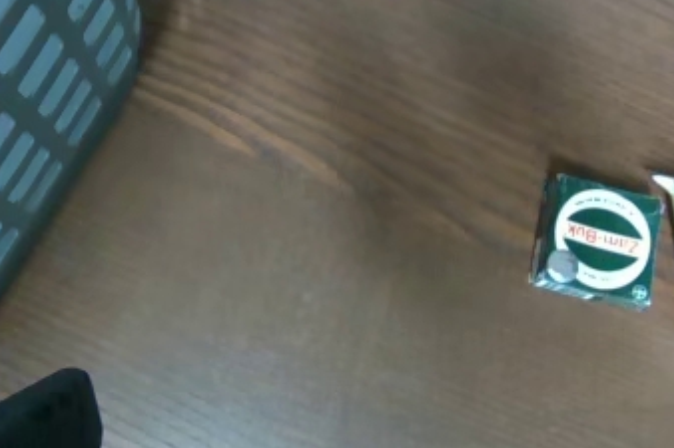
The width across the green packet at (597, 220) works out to 6.3 centimeters.
